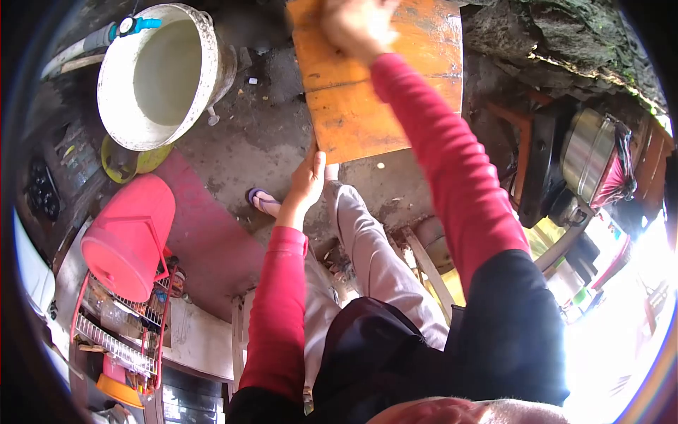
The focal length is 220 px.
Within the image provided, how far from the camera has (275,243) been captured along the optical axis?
1.158 ft

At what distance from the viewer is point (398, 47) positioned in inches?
11.39

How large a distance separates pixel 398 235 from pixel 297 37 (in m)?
1.167

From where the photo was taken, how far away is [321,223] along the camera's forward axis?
3.593 feet

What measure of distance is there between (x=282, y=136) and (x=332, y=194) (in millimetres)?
294

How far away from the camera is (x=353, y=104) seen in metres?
0.341

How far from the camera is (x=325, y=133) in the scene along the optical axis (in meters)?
0.362

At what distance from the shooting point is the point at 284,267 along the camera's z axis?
12.85 inches

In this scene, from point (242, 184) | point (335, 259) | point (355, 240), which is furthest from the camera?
point (335, 259)

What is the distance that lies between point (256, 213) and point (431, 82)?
0.857 m

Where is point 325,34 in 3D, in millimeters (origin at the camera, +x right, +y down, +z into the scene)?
(-33, -248, 244)

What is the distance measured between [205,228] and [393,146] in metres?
0.943

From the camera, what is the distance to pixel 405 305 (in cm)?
43.6

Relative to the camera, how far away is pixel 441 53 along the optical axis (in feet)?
1.000

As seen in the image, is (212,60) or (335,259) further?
(335,259)

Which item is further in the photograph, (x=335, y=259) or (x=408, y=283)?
(x=335, y=259)

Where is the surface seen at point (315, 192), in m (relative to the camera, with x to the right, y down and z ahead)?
(-0.060, -0.023, 0.393)

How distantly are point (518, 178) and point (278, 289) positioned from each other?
1093 mm

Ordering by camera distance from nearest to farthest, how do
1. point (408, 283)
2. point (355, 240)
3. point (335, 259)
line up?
point (408, 283) → point (355, 240) → point (335, 259)

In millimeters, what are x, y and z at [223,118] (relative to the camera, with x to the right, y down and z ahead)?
(-455, -315, 655)

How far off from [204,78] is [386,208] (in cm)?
100.6

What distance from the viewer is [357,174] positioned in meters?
0.977
